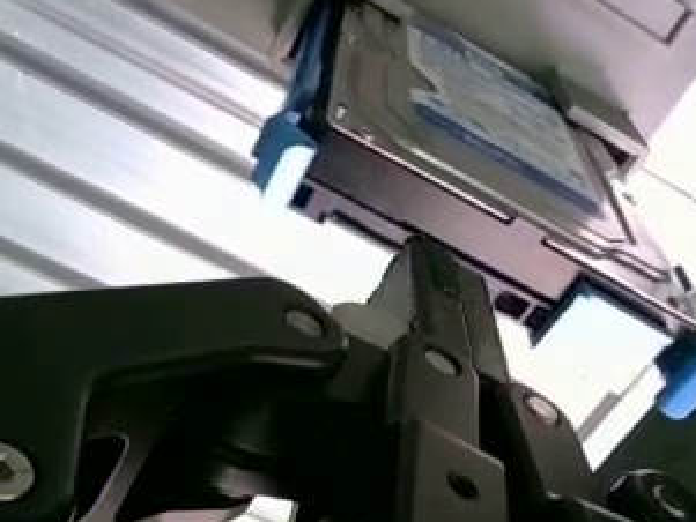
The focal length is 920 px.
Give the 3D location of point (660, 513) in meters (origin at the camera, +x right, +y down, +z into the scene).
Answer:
(0.039, 0.032, 0.110)

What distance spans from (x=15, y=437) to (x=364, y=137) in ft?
0.421

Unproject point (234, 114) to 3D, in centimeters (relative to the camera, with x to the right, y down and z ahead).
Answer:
(-4.3, -5.5, 35.5)

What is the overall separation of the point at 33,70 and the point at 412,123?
19.0cm

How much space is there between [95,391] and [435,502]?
0.114 feet

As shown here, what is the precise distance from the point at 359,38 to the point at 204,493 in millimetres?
174

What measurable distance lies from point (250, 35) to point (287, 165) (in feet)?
0.539

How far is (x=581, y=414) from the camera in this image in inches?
16.20

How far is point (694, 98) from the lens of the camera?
0.345 metres

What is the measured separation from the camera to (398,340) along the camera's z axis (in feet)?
0.402

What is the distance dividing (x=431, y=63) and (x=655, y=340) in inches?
4.23

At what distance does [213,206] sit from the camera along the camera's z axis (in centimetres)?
37.1

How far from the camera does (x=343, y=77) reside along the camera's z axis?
219mm

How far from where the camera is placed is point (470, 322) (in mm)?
139

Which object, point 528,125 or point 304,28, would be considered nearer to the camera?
point 528,125

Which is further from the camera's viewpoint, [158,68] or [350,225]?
[158,68]

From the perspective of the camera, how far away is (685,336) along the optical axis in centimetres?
21.3

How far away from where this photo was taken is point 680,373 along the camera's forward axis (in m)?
0.210

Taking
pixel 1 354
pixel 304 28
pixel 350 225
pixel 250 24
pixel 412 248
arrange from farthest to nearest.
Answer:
1. pixel 250 24
2. pixel 304 28
3. pixel 350 225
4. pixel 412 248
5. pixel 1 354

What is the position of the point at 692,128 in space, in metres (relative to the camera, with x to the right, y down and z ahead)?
(0.131, -0.050, 0.352)

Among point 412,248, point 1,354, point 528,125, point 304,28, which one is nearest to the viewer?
point 1,354

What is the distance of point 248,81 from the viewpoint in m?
0.350

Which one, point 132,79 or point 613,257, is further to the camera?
point 132,79
